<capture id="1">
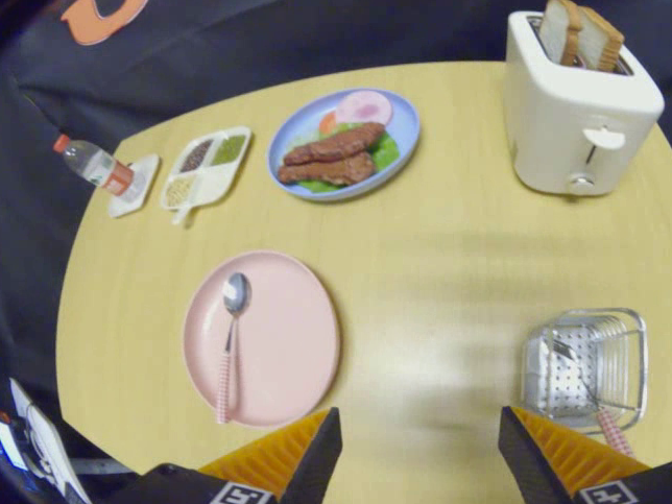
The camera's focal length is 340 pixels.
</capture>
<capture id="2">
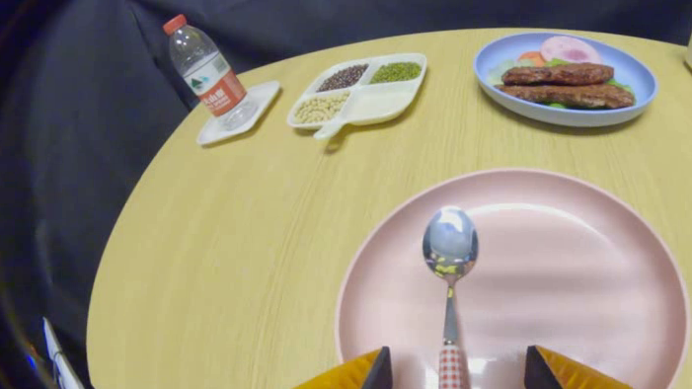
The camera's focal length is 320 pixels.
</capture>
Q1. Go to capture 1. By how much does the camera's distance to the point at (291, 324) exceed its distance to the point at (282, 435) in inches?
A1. 9.4

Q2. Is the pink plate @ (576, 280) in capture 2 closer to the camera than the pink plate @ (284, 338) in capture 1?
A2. Yes

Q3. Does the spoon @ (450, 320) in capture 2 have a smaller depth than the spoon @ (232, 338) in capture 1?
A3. Yes

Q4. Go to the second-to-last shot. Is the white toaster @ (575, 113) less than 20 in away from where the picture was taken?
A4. Yes

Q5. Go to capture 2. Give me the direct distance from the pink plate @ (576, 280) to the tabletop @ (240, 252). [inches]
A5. 10.8

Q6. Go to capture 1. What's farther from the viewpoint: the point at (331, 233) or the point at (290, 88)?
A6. point at (290, 88)

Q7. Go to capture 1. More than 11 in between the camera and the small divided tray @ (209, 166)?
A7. Yes

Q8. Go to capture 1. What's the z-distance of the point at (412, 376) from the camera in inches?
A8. 11.5

